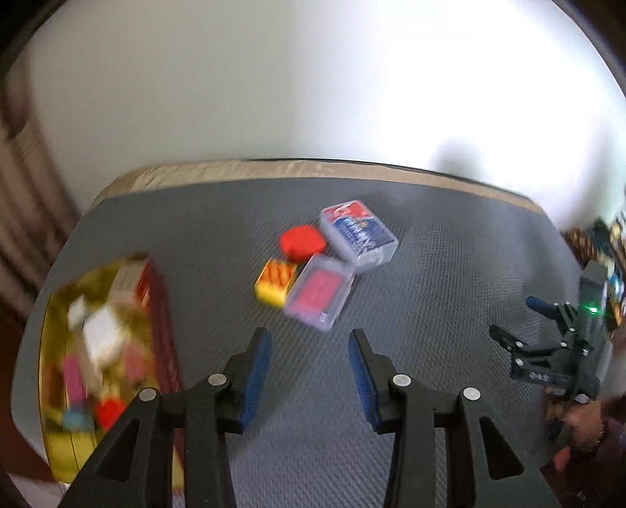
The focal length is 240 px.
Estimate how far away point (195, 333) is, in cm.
22.9
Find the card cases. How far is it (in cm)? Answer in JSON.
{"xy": [319, 291], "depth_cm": 24.5}
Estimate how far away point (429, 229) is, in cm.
34.1
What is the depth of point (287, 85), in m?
0.365
